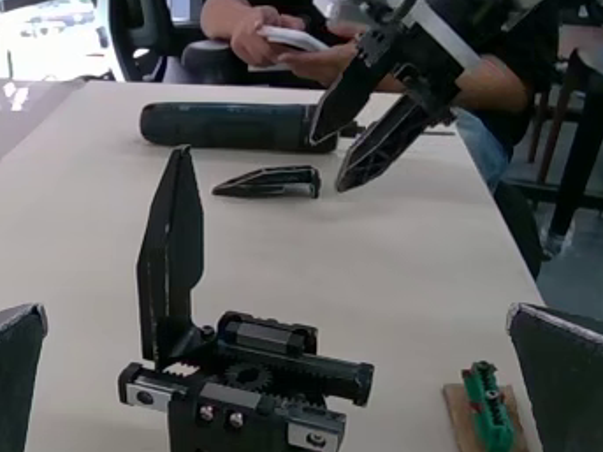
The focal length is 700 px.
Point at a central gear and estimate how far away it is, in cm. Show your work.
Position in the image: (247, 375)
Edges: (225, 372), (270, 381)
Span in pixels = √((270 - 225)² + (381 - 372)²) = 46 px
Physical span ≈ 1.6 cm
Distance = focal length · physical span / span in pixels = 700 · 1.6 / 46 = 24.3 cm
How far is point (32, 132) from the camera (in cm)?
64.7
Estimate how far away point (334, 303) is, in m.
0.392
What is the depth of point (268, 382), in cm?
23.5
